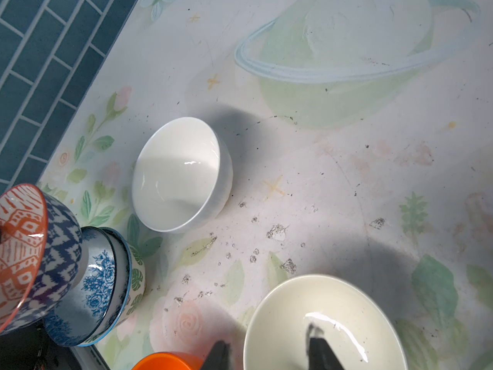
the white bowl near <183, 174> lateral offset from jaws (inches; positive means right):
-3.9
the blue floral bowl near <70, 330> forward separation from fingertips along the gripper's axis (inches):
5.2
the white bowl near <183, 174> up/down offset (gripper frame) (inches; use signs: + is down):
1.2
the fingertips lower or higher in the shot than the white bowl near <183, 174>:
lower
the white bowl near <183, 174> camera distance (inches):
12.8
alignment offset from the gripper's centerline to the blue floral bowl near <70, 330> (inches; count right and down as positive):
-8.3, 6.2
